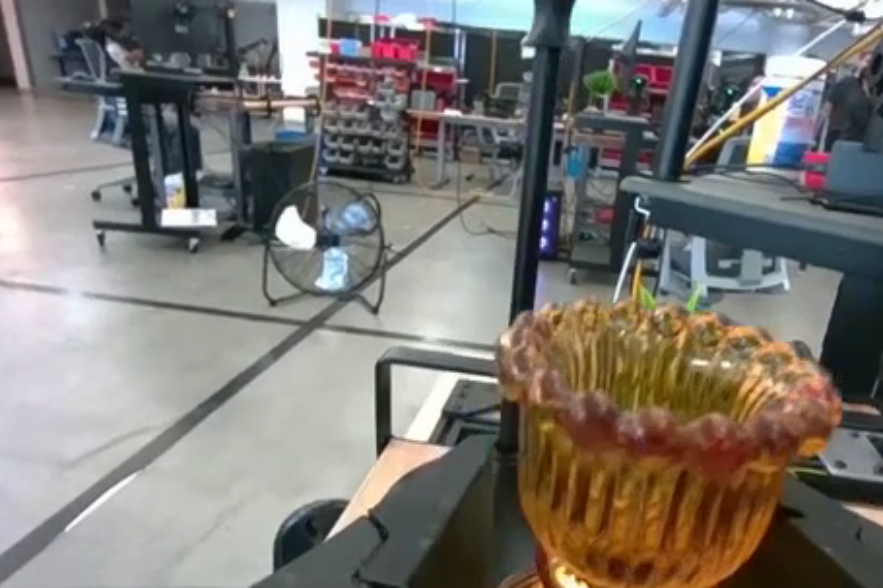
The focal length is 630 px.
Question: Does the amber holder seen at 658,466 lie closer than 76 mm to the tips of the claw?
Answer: Yes

